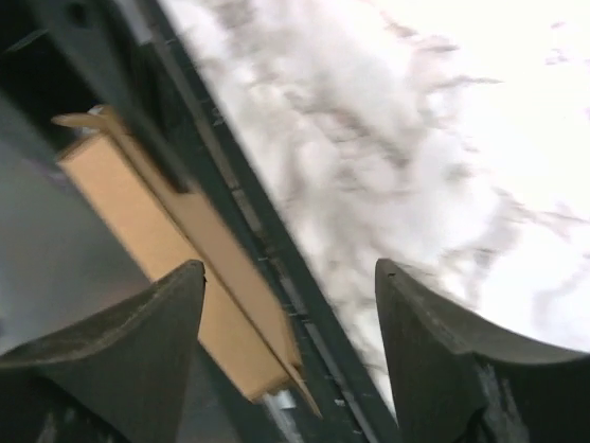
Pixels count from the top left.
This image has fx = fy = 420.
Q1. How far back from the lens is the spot at (472, 142) (centimetres)? A rough figure will do.
A1. 28 cm

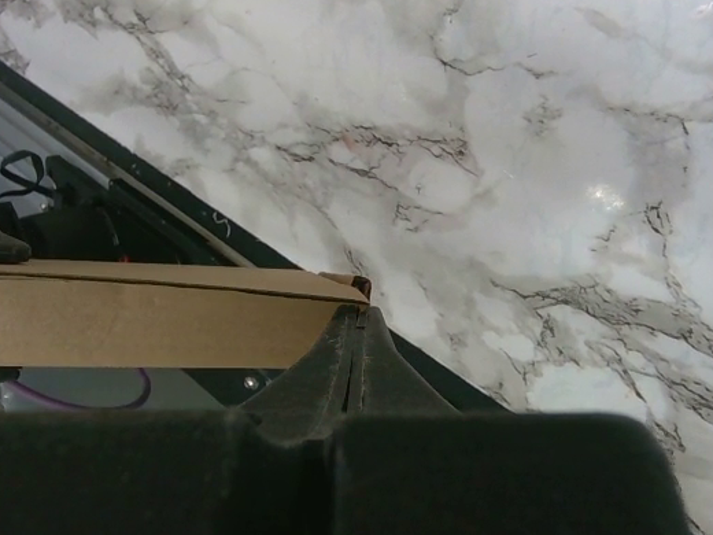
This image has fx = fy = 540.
Q2. How far back from the lens is the spot at (41, 2) (centimetres)? A rough figure will do.
A2. 43 cm

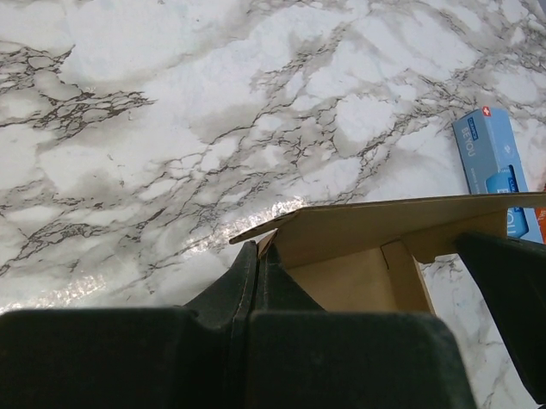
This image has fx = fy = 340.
Q3. How far back from the lens is the spot at (213, 14) (centimetres)? A rough figure will do.
A3. 26 cm

